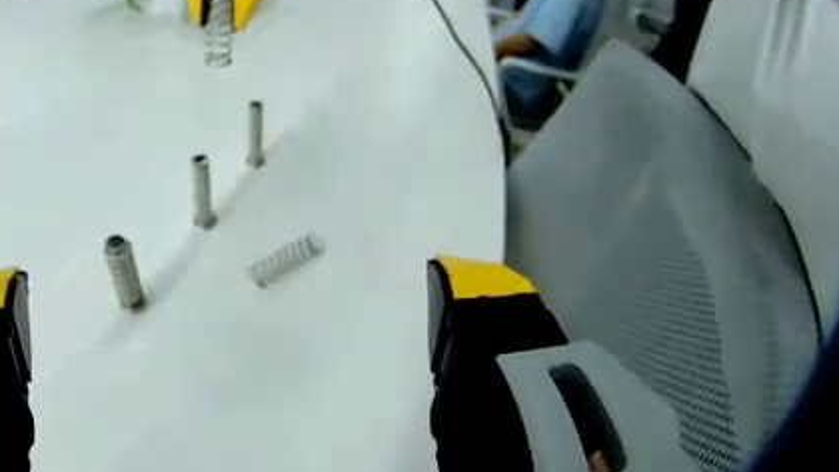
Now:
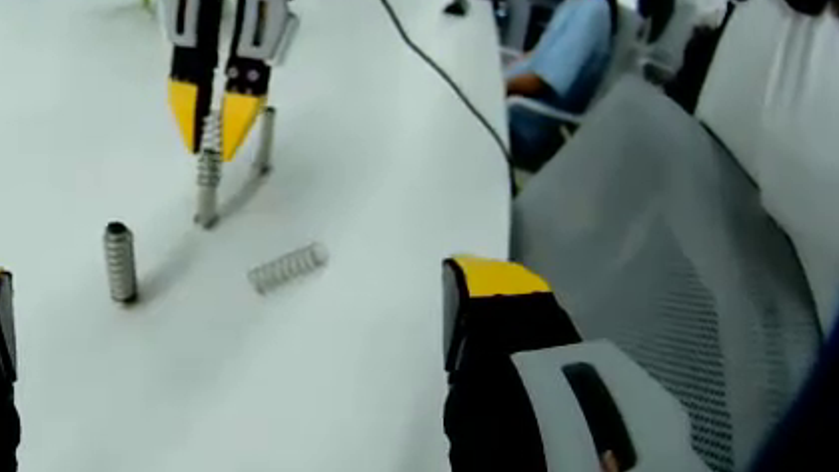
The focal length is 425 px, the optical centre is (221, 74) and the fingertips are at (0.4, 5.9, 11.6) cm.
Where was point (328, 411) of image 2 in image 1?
[329, 399]
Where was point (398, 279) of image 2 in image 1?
[392, 263]
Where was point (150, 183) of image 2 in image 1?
[148, 187]
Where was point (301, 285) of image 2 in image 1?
[299, 275]
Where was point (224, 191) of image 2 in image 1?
[220, 189]
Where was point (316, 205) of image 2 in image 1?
[311, 193]
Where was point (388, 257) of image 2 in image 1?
[382, 242]
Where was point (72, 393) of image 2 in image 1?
[90, 398]
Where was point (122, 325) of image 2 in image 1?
[130, 331]
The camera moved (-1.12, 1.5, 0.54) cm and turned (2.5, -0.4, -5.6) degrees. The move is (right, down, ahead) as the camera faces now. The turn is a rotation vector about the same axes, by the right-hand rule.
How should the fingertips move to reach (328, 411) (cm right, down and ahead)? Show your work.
In image 1: (329, 399)
Lens distortion: significant, but it mostly cancels in the depth
Without the rotation = (329, 399) rotated by (-2.5, 0.4, 5.6) degrees = (302, 440)
Parallax in y = 440 - 411 = 29 px
Pixels from centre = 440 - 74 = 366 px
Depth = (focal length * move down - pixels from centre * move ahead) / parallax = (425 * 1.5 - 366 * 0.54) / 29 = (637.5 - 197.64) / 29 = 439.86 / 29 = 15.2 cm
Right of the camera ~ 5.2 cm
Down from the camera ~ 16.2 cm
From the fingertips = (right, down, depth) - fingertips = (5.2, 16.2, 15.2) - (0.4, 5.9, 11.6) = (4.8, 10.3, 3.6) cm
Between the fingers? no
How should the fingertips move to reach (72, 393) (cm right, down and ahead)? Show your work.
In image 1: (90, 398)
Lens distortion: too large to triangulate
Depth by eye ~ 15.5 cm
Right of the camera ~ -7.3 cm
Down from the camera ~ 15.6 cm
From the fingertips = (right, down, depth) - fingertips = (-7.3, 15.6, 15.5) - (0.4, 5.9, 11.6) = (-7.7, 9.7, 3.9) cm
Between the fingers? no
